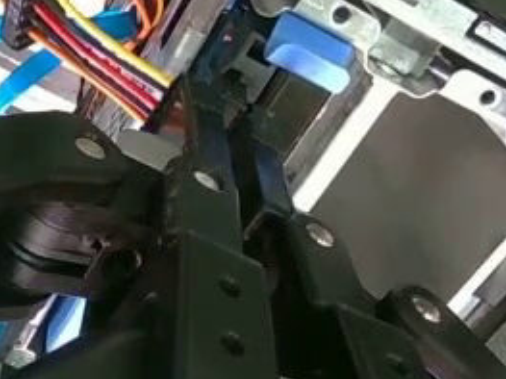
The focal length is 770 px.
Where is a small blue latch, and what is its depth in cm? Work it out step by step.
Pixel: (303, 47)
Edge pixels: (271, 32), (349, 71)
Size in the image = sqrt((349 - 271)^2 + (71 - 32)^2) = 87 px
True size: about 1.7 cm
Distance from the camera = focal length * true size / size in the image = 770 * 1.7 / 87 = 15.0 cm
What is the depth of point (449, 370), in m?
0.113
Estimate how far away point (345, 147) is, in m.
0.164
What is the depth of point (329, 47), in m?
0.147
